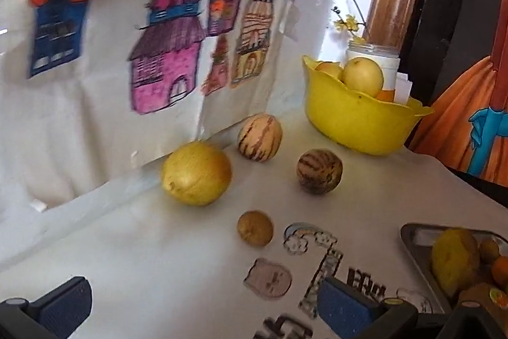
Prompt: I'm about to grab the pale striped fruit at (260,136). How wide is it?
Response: 4.7 cm

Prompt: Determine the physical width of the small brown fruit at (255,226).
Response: 2.9 cm

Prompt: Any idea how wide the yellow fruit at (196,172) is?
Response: 5.3 cm

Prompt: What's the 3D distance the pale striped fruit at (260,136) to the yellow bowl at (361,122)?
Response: 16.5 cm

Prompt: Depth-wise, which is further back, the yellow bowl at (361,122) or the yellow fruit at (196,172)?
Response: the yellow bowl

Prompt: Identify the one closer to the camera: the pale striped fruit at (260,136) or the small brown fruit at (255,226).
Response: the small brown fruit

